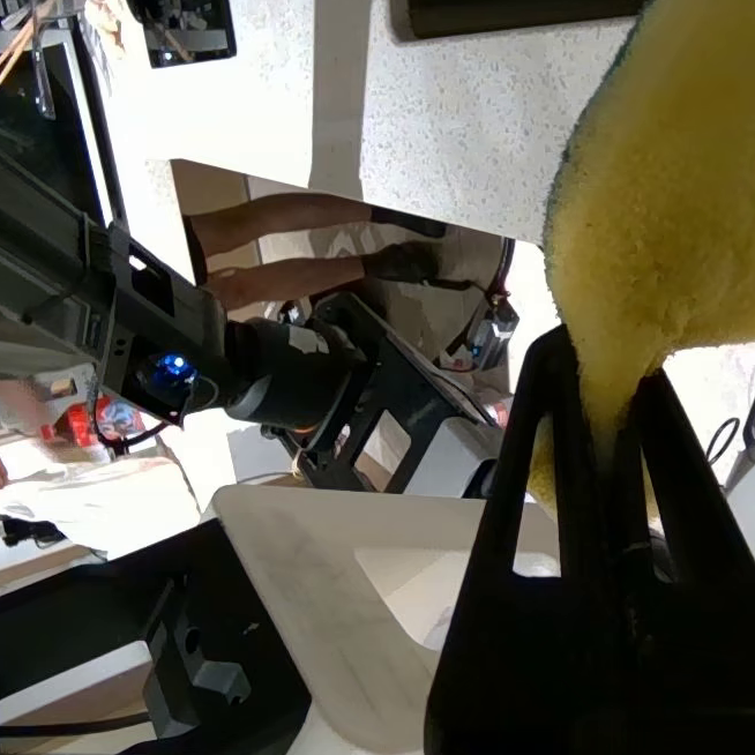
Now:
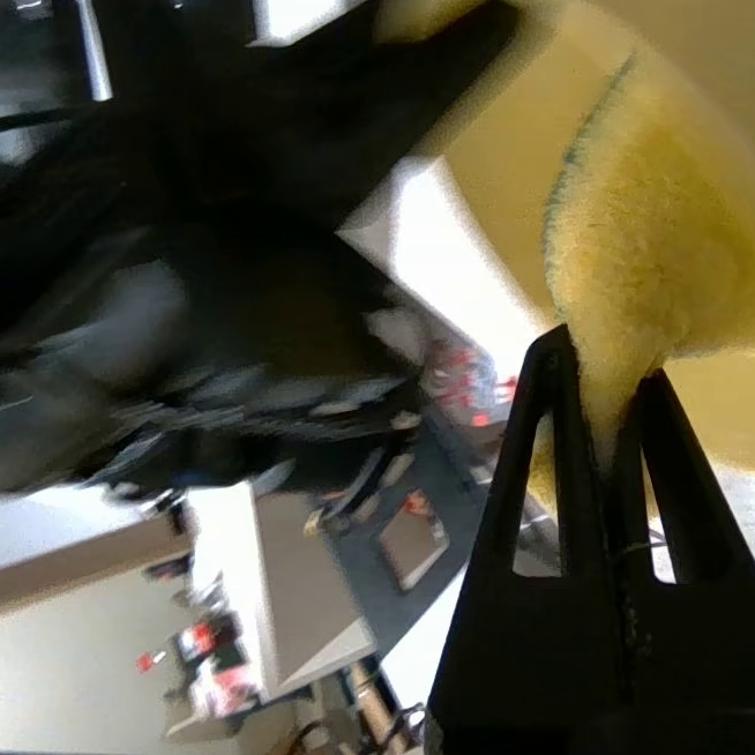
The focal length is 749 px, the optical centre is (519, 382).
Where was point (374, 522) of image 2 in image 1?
[350, 449]
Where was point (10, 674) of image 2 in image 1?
out of view
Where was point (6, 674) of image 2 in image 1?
out of view
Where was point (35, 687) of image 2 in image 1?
out of view
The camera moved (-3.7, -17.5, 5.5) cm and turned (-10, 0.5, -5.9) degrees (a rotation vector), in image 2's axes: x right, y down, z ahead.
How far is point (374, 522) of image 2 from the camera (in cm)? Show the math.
Same point in image 1: (350, 449)
Lens distortion: small
Without the rotation = (350, 449) rotated by (10, -0.5, 5.9) degrees = (344, 300)
Disparity in y = 300 - 522 = -222 px
Pixels from centre = 300 - 382 = -82 px
Depth = (focal length * move down - pixels from centre * move ahead) / disparity = (749 * (-17.5) - (-82) * 5.5) / (-222) = (-13107.5 - (-451)) / (-222) = -12656.5 / (-222) = 57.0 cm
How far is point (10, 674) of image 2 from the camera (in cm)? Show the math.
Same point in image 1: out of view, so can't triangulate
Depth ≈ 318.1 cm
